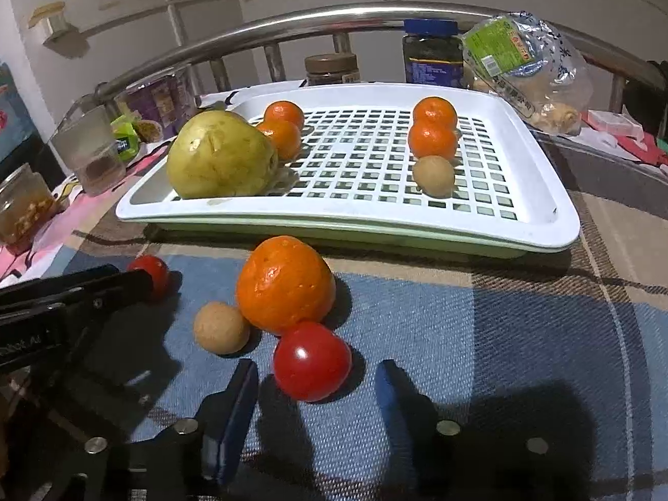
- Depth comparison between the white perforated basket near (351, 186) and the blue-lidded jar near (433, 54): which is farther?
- Of the white perforated basket near (351, 186) and the blue-lidded jar near (433, 54), the one sitting further away is the blue-lidded jar.
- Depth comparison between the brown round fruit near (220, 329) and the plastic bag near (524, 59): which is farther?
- Of the brown round fruit near (220, 329) and the plastic bag near (524, 59), the one sitting further away is the plastic bag.
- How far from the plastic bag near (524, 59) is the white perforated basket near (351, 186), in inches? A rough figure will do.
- A string stretched from the white perforated basket near (351, 186) to the plastic bag near (524, 59) would measure 11 inches.
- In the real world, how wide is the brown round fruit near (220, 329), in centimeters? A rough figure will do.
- A gripper closing on the brown round fruit near (220, 329) needs an opening of about 3 centimeters.
